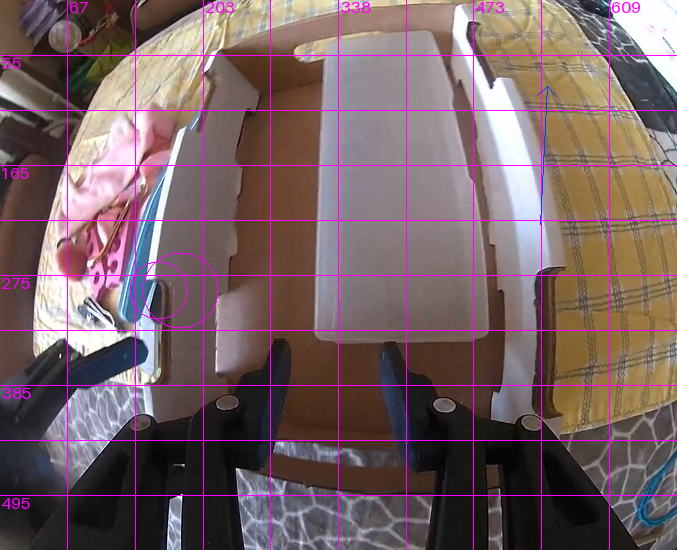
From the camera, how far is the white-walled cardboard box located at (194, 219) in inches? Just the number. 5.9
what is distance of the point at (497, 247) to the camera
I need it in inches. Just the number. 5.5
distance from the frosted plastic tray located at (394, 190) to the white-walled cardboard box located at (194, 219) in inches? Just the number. 4.2
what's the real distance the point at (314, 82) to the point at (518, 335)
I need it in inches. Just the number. 8.5
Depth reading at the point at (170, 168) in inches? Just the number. 5.4
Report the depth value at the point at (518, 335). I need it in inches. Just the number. 4.2
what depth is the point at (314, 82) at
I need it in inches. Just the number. 7.7
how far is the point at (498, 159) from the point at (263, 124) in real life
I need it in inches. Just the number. 6.5
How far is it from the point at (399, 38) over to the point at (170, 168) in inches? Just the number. 6.2
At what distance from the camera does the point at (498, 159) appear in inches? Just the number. 4.6
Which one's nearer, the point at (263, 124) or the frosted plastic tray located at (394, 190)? frosted plastic tray located at (394, 190)
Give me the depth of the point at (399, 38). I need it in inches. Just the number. 5.5
